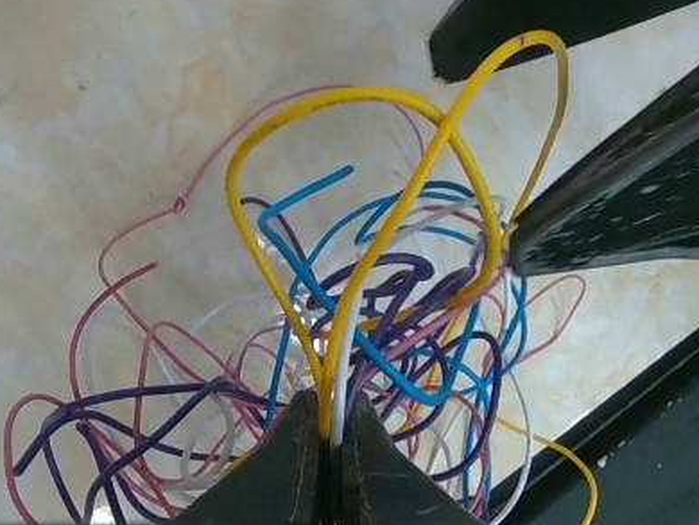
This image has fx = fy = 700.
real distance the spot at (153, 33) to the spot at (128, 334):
9.5 cm
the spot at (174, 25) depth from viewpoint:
22.6 cm
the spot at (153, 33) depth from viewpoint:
22.3 cm
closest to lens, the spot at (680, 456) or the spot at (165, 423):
The spot at (165, 423)
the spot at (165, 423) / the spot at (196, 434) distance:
1.1 cm
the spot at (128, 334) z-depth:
21.2 cm
